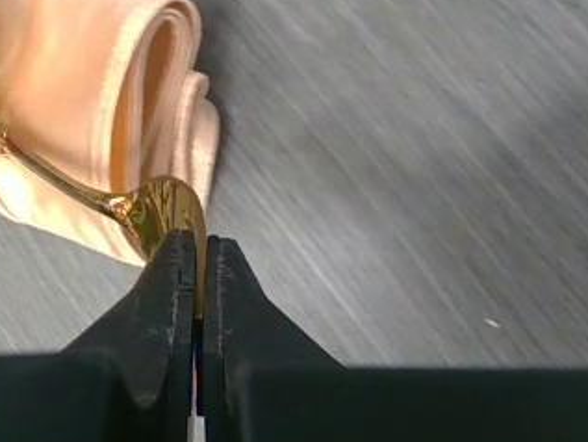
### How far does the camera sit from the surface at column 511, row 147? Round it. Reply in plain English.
The surface at column 511, row 147 sits 20 centimetres from the camera.

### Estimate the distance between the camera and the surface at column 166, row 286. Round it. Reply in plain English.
The surface at column 166, row 286 sits 11 centimetres from the camera.

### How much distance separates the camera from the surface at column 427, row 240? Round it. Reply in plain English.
From the lens, the surface at column 427, row 240 is about 21 centimetres away.

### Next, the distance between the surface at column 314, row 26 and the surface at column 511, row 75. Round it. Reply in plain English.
The Euclidean distance from the surface at column 314, row 26 to the surface at column 511, row 75 measures 6 centimetres.

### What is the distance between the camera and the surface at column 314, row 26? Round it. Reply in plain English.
From the lens, the surface at column 314, row 26 is about 21 centimetres away.

